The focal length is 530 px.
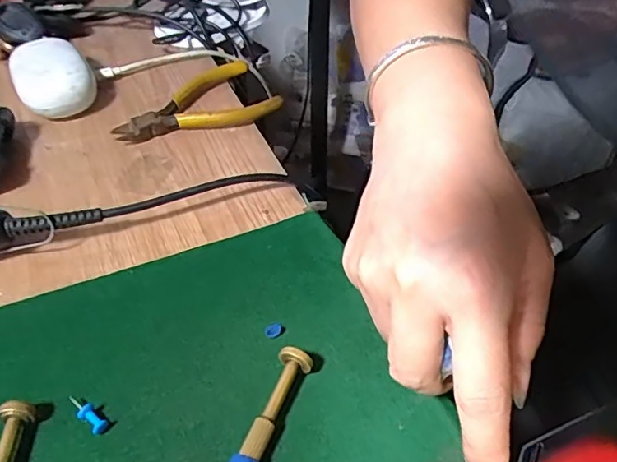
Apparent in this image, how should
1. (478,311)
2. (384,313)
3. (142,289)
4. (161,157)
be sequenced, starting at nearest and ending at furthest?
(478,311) < (384,313) < (142,289) < (161,157)

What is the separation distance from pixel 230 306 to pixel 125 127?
0.181m

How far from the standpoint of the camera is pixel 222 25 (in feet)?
1.652

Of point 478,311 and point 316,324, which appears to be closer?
point 478,311

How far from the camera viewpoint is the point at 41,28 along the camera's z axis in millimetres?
465

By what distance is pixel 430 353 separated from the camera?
0.194m

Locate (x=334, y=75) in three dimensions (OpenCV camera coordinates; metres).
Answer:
(0.069, -0.415, 1.410)

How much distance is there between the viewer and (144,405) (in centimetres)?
23.7

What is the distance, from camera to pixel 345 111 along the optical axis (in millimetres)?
1458

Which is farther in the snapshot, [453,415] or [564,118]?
[564,118]

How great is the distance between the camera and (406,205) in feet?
0.651

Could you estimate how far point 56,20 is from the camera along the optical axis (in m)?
0.501

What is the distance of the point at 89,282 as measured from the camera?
0.287m

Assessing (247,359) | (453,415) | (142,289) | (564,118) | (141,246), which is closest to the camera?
(453,415)

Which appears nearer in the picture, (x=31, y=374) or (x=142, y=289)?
(x=31, y=374)

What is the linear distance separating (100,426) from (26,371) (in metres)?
0.053

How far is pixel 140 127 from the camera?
37.6cm

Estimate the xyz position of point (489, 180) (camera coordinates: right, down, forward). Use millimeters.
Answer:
(66, -18, 193)

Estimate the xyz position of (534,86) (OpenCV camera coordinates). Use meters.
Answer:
(0.449, -0.287, 1.052)

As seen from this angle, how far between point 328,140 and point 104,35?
0.952 m

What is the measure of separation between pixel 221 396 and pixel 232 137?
203 mm

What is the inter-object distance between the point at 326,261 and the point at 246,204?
0.230 feet

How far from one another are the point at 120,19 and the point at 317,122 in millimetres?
883
